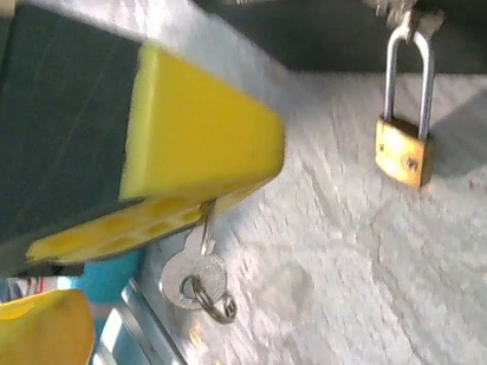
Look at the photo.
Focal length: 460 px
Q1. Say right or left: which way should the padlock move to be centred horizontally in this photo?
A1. left

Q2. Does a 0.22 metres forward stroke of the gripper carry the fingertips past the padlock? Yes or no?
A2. yes

